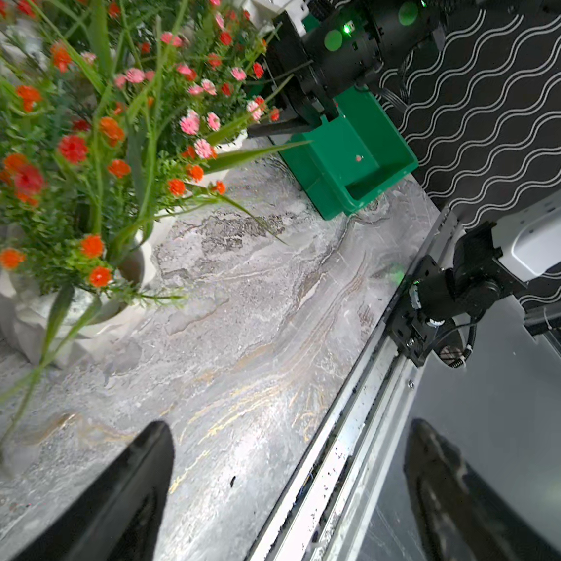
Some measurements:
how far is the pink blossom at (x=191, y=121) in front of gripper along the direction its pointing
15.0 centimetres from the fingertips.
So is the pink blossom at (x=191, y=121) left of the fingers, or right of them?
Left, that's it.
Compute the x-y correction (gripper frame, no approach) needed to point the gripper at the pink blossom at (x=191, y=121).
Go 6.0 centimetres left and 6.5 centimetres up.
